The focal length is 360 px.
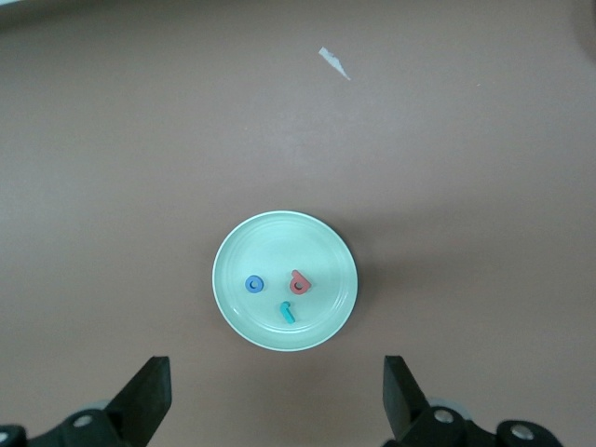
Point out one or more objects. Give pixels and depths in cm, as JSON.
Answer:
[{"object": "green plate", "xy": [271, 240], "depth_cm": 50.0}]

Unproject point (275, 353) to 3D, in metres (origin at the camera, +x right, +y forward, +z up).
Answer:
(-0.038, 0.530, -0.185)

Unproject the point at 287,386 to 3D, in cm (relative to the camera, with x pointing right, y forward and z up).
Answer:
(-2.0, 53.7, -23.7)

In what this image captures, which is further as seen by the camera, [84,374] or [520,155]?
[84,374]

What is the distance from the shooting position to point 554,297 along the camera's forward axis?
481 mm

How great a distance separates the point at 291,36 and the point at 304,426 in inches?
21.82

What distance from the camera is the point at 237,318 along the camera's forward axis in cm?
51.0

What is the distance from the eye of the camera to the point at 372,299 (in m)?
0.50

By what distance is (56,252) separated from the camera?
0.54m

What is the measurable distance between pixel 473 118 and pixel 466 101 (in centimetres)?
2.4

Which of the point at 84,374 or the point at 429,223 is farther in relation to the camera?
the point at 84,374

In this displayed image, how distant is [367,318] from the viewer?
50.9 centimetres

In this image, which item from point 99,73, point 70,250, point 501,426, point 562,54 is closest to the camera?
point 501,426

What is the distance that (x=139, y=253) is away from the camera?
0.53 meters

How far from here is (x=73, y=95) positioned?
0.50 metres

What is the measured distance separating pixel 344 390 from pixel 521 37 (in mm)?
522

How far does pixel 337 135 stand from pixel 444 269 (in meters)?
0.23

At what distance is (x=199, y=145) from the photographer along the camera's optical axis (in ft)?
1.61
